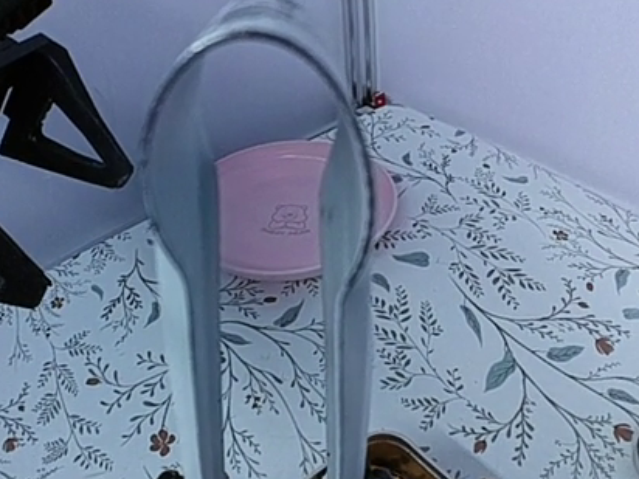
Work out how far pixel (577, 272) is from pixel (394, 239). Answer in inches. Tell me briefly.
Best guess: 6.5in.
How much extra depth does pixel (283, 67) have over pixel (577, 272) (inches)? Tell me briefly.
Looks like 7.9in.
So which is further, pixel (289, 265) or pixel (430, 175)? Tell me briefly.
pixel (430, 175)
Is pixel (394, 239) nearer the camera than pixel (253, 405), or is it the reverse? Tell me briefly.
The nearer one is pixel (253, 405).
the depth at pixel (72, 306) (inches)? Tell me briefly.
Roughly 16.5in.
